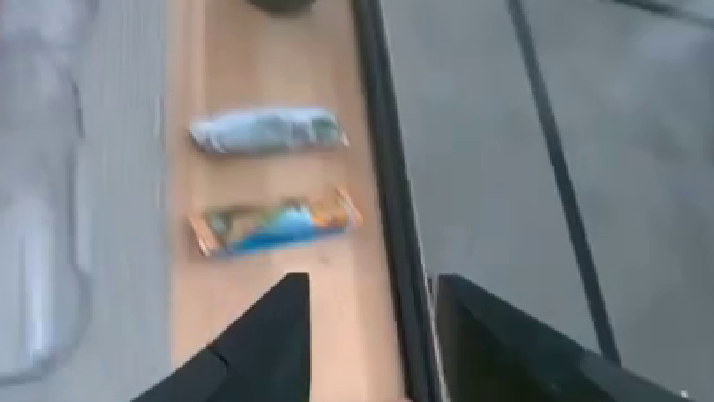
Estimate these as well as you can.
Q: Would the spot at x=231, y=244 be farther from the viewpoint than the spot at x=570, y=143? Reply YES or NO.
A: NO
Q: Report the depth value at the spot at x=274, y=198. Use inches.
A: ~17.0 inches
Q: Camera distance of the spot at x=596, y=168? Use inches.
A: ~75.7 inches
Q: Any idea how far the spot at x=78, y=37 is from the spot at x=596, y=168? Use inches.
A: ~71.4 inches
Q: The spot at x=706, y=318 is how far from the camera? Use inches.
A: ~75.4 inches
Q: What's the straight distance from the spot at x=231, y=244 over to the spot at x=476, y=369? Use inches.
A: ~12.5 inches
